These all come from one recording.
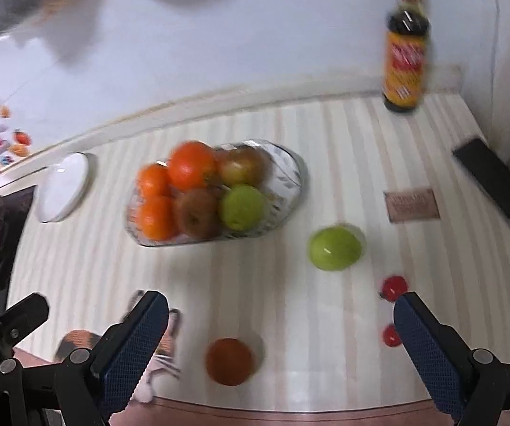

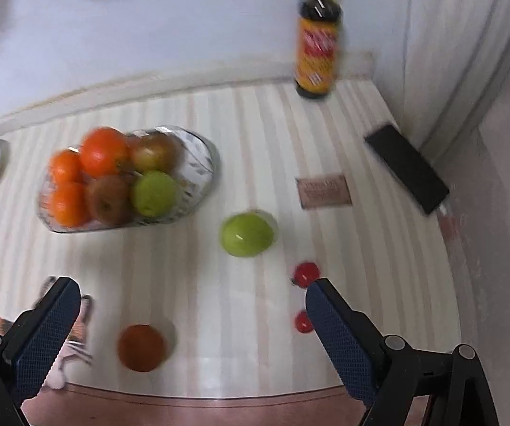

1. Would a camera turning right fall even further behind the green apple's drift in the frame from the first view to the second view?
Yes.
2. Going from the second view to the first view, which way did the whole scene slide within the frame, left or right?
Right.
